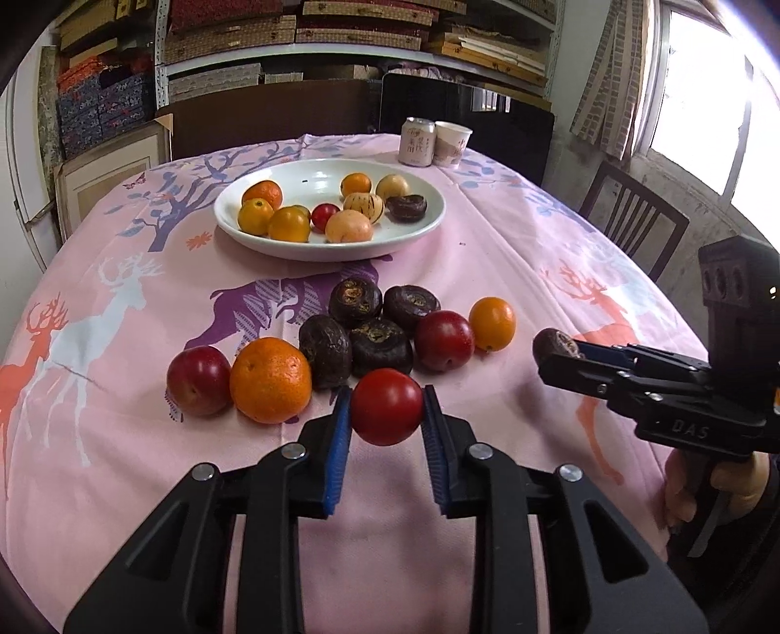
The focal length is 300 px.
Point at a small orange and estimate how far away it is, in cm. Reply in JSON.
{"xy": [493, 324], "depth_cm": 19.8}
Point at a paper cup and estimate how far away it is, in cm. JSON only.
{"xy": [452, 144], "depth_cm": 47.7}
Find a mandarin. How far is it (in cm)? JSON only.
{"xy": [271, 379], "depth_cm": 13.6}
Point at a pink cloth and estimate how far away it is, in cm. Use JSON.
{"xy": [487, 254], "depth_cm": 30.7}
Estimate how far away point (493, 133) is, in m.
1.155
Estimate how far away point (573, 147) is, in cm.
118.5
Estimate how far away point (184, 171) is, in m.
0.428
